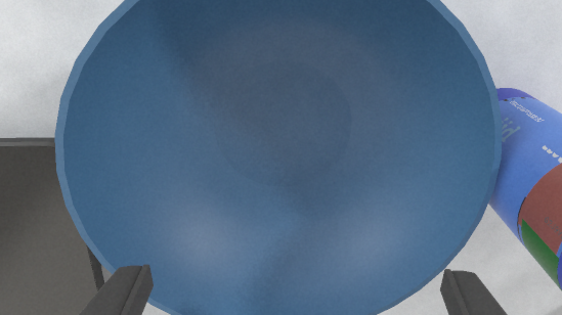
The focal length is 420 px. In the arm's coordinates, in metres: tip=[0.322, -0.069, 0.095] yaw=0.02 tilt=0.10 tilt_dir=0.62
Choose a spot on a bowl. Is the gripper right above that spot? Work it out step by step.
Bowl: pixel (279, 135)
Spot straight below the gripper: (285, 135)
Offset right in the image ≈ -0.003 m
Offset up in the image ≈ 0.000 m
Image right, in the arm's axes = (cos(yaw), sin(yaw)) = (cos(0.02), sin(0.02)) = (1.000, 0.020)
Image up, in the arm's axes = (-sin(yaw), cos(yaw)) = (-0.020, 1.000)
Move = offset right × image right + offset up × image up = -0.003 × (1.000, 0.020) + 0.000 × (-0.020, 1.000) = (-0.003, 0.000) m
Target = tip + move = (0.322, -0.069) + (-0.003, 0.000) = (0.319, -0.069) m
Distance to move = √((-0.003)² + 0.000²) = 0.003 m
Lined up (within 0.02 m)? 0.003 < 0.02, so yes
